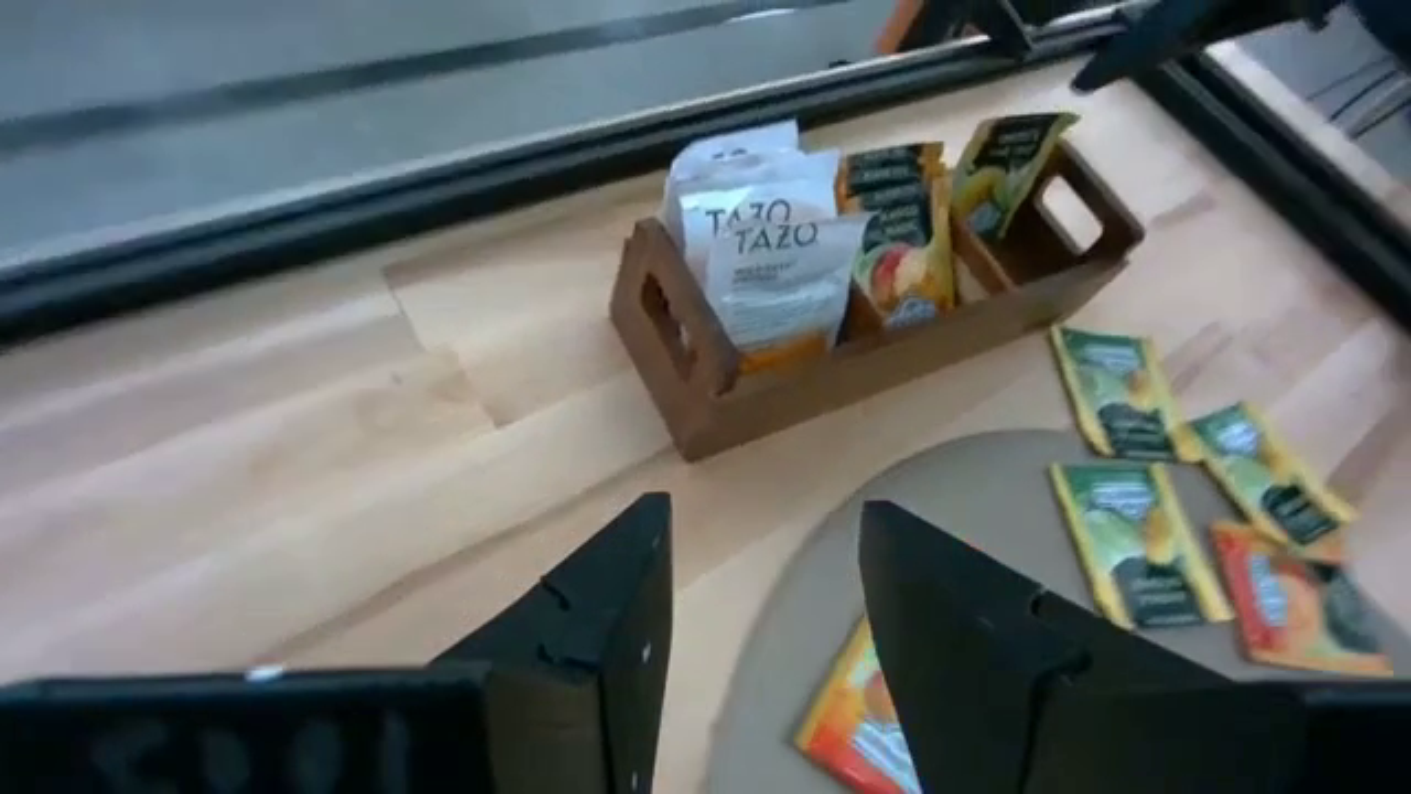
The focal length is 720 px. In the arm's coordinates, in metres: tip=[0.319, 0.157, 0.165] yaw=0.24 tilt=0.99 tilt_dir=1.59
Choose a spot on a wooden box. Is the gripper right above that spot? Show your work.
Wooden box: at (876, 336)
Going straight down, the gripper lands at: (596, 721)
Offset right in the image ≈ 0.090 m
Offset up in the image ≈ 0.139 m
Image right, in the arm's axes = (cos(yaw), sin(yaw)) = (cos(0.24), sin(0.24)) = (0.971, 0.238)
Image up, in the arm's axes = (-sin(yaw), cos(yaw)) = (-0.238, 0.971)
Move = offset right * image right + offset up * image up = 0.090 * (0.971, 0.238) + 0.139 * (-0.238, 0.971) = (0.054, 0.156) m
New position = tip + move = (0.319, 0.157) + (0.054, 0.156) = (0.373, 0.313) m
Distance to move = sqrt(0.054^2 + 0.156^2) = 0.165 m
Lined up (within 0.02 m)? 0.165 >= 0.02, so no
